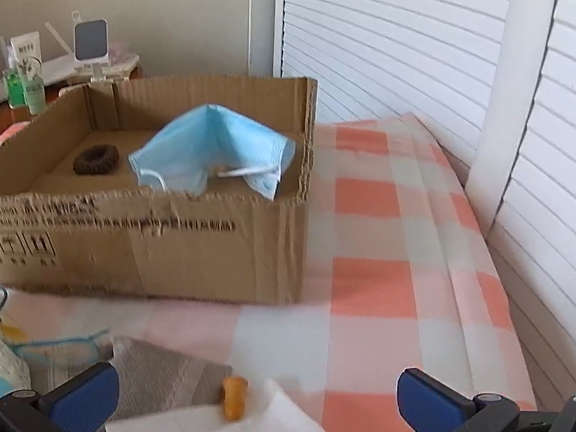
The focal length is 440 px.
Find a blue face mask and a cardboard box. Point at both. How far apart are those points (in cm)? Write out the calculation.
Blue face mask: at (211, 138), depth ≈ 33.0 cm
Cardboard box: at (29, 225), depth ≈ 24.0 cm
Offset in the image plane ≈ 12.8 cm
Depth offset = 33.0 - 24.0 = 9.0 cm
Straight-line distance = √(offset in the image plane² + depth offset²) = √(12.8² + 9.0²) = 15.6 cm
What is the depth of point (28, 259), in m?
0.261
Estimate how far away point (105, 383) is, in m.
0.116
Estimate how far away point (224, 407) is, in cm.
21.2
